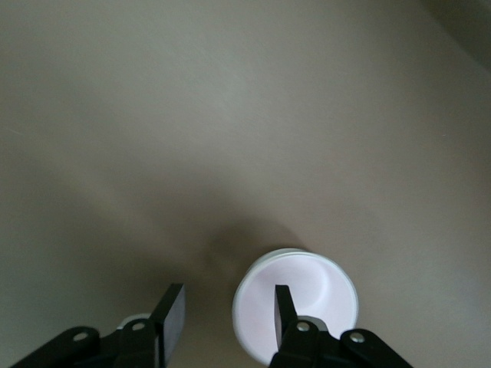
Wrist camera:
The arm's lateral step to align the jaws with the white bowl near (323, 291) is 3.6 in right.
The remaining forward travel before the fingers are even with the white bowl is 5.8 in.
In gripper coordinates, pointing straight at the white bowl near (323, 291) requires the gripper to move down.
